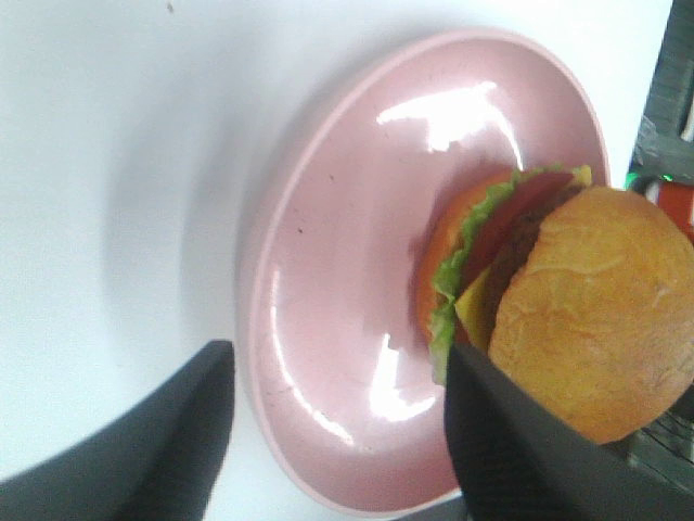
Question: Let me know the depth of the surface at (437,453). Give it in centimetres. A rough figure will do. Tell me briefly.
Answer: The surface at (437,453) is at a depth of 28 cm.

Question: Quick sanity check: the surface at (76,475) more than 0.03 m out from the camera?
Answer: Yes.

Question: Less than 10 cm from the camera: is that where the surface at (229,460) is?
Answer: No.

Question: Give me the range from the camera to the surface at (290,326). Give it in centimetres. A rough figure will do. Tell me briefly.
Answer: The camera sees the surface at (290,326) at a depth of 22 cm.

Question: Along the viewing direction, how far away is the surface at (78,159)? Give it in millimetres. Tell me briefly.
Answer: The distance between the lens and the surface at (78,159) is 166 mm.

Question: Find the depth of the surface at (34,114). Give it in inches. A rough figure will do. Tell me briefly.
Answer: The surface at (34,114) has a depth from the camera of 6 in.

